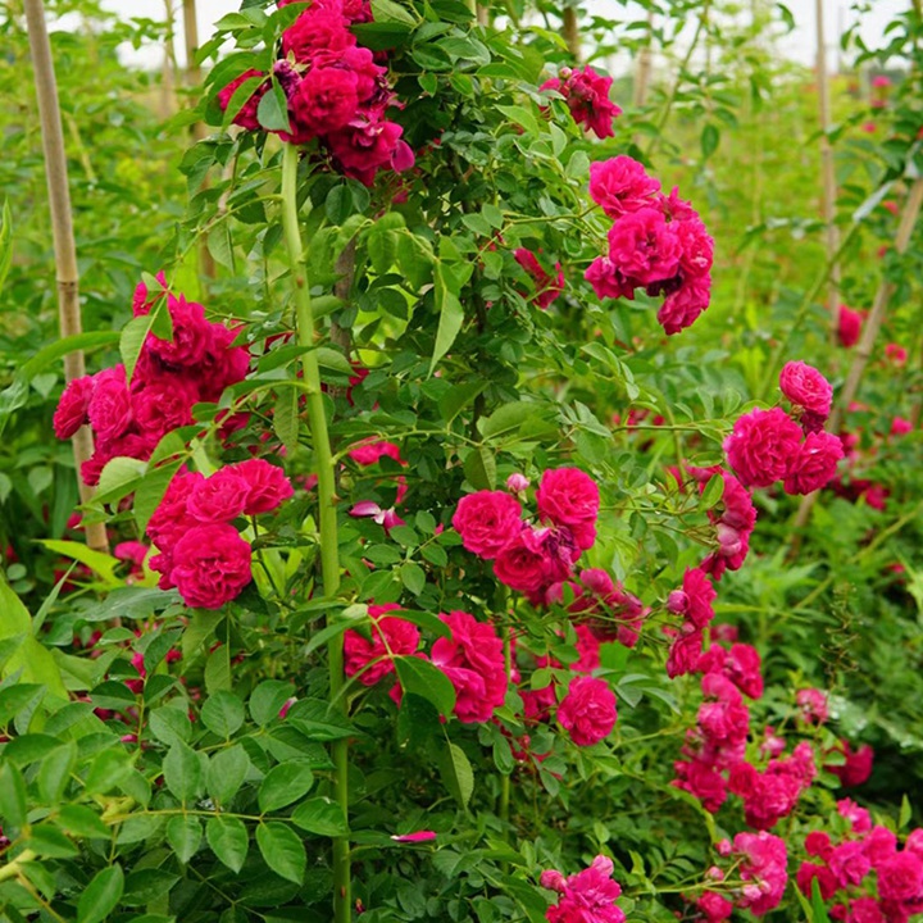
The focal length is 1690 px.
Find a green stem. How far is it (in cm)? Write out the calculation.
Position in the image: (804, 310)
Edges: (758, 396), (855, 222)
Size in the image = sqrt((855 - 758)^2 + (396 - 222)^2) = 199 px
Real size ≈ 21.2 cm
Depth = focal length * real size / size in the image = 1690 * 21.2 / 199 = 180.0 cm
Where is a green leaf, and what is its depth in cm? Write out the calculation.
Position in the image: (445, 313)
Edges: (431, 373), (445, 264)
Size in the image = sqrt((445 - 431)^2 + (373 - 264)^2) = 110 px
Real size ≈ 5.7 cm
Depth = focal length * real size / size in the image = 1690 * 5.7 / 110 = 87.6 cm
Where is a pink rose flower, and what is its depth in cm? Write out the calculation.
Position in the image: (472, 667)
Edges: (459, 612), (485, 721)
Size in the image = sqrt((485 - 459)^2 + (721 - 612)^2) = 112 px
Real size ≈ 6.1 cm
Depth = focal length * real size / size in the image = 1690 * 6.1 / 112 = 92.0 cm
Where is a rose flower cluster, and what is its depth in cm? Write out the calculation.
Position in the image: (151, 386)
Edges: (59, 437), (226, 327)
Size in the image = sqrt((226 - 59)^2 + (437 - 327)^2) = 200 px
Real size ≈ 11.4 cm
Depth = focal length * real size / size in the image = 1690 * 11.4 / 200 = 96.3 cm
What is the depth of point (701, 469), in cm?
103.1
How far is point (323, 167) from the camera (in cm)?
97.4
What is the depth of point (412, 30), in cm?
96.3
